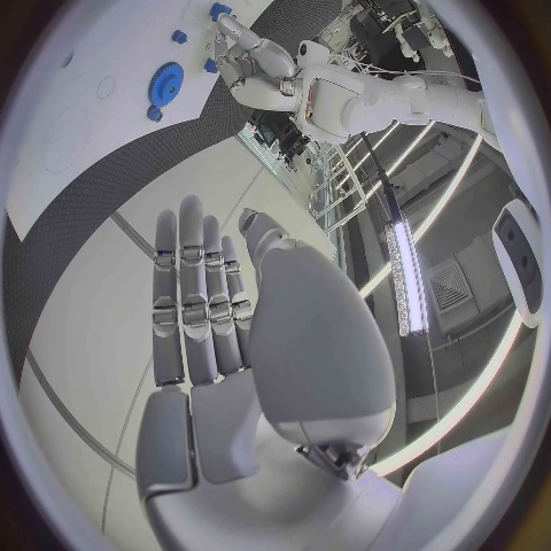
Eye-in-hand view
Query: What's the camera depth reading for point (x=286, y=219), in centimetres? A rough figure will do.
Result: 128 cm
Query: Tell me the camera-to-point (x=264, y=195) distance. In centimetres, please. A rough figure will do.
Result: 124 cm
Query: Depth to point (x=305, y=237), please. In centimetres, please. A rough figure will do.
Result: 132 cm
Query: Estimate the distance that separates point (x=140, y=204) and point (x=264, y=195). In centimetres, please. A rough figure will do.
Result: 100 cm
